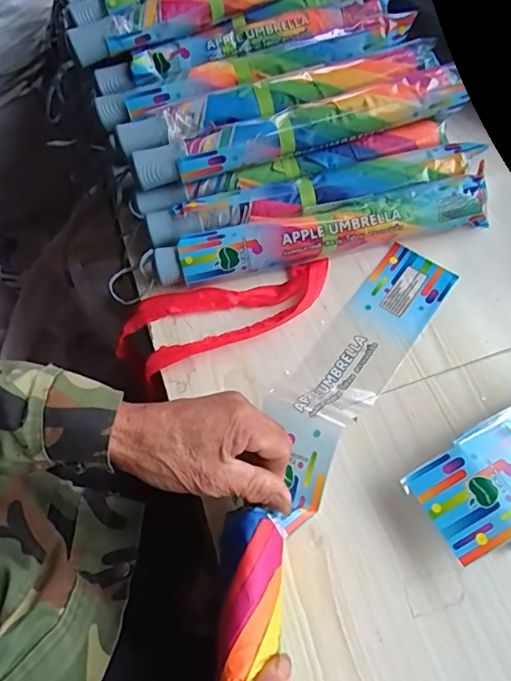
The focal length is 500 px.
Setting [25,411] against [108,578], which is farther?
[108,578]

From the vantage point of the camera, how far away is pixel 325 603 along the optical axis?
390 mm

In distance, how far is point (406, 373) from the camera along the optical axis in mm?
469

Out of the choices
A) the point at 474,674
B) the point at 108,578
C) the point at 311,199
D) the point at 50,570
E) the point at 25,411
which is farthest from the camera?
the point at 311,199

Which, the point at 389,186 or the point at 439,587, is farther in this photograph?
the point at 389,186

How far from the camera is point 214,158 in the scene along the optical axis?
0.50 m

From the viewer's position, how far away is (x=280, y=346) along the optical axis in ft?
1.60

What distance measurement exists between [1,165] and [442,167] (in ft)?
2.19

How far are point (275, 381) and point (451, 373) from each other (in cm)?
16.5

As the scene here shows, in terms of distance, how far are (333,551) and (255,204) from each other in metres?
0.33

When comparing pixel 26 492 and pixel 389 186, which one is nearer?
pixel 26 492

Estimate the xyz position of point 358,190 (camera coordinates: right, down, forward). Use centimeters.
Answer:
(10.7, -15.4, 51.5)

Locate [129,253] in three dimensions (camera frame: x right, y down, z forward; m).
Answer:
(-0.134, -0.092, 0.530)

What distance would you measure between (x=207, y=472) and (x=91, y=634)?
0.17 metres

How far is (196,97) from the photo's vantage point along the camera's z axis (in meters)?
0.54

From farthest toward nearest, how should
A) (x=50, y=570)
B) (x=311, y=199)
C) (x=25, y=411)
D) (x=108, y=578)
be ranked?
1. (x=311, y=199)
2. (x=108, y=578)
3. (x=50, y=570)
4. (x=25, y=411)

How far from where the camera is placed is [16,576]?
0.38 meters

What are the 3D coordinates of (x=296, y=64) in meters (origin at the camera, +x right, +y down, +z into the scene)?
(0.046, -0.305, 0.553)

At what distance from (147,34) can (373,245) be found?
34.1cm

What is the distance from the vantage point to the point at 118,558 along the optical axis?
464 mm

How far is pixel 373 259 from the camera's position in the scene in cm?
52.4

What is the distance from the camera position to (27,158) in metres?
0.79

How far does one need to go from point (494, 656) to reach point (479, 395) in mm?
204
